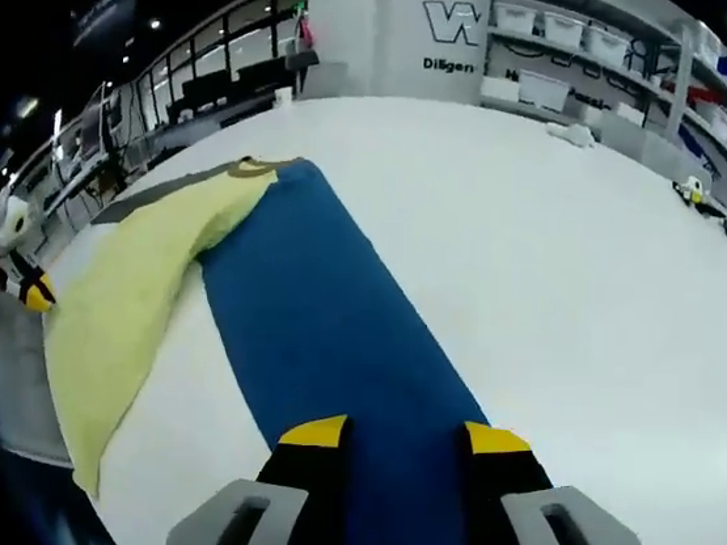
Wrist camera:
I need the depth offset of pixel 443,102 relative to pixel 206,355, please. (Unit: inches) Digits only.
25.7

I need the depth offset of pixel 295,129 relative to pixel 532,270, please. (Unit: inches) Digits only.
15.4

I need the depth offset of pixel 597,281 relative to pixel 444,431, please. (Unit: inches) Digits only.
2.6

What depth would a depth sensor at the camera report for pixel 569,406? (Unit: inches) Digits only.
4.2

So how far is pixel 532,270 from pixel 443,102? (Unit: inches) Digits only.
34.2

